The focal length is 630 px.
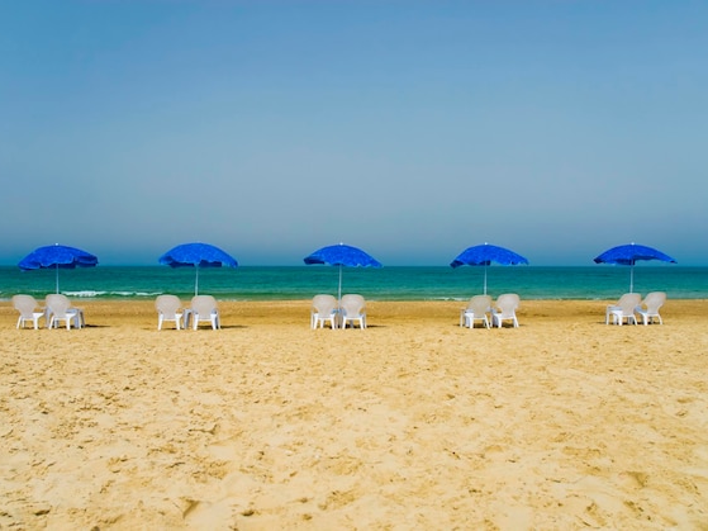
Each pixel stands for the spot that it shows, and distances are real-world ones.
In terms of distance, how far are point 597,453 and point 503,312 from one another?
29.7 feet

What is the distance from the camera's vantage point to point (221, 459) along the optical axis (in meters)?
4.87

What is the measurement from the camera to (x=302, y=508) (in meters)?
4.12

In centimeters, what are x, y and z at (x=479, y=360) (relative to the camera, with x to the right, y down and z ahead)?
(172, 131, 871)

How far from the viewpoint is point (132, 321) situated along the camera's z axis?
16.7 meters

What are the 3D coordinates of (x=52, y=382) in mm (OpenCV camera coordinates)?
(-3298, 1276, 6849)

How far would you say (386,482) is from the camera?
451 centimetres

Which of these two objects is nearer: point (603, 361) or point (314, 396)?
point (314, 396)

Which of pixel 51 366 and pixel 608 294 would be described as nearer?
pixel 51 366

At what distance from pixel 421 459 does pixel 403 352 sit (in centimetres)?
460

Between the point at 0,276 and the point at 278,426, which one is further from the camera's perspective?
the point at 0,276

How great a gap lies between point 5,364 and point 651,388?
301 inches

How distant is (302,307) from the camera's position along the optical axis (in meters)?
22.4

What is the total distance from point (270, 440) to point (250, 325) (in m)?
10.5

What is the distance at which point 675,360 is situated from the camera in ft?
28.2

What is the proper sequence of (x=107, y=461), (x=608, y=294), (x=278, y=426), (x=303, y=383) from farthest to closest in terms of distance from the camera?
(x=608, y=294) > (x=303, y=383) > (x=278, y=426) > (x=107, y=461)

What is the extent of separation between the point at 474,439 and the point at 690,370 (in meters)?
4.04

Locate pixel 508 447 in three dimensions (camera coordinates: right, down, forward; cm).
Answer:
(125, 148, 512)

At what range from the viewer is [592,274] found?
7550cm

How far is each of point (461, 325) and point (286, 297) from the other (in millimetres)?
17272

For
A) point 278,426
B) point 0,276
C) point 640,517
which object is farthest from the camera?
point 0,276

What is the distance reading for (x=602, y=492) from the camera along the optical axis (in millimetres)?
4303

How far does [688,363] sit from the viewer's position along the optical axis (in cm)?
840
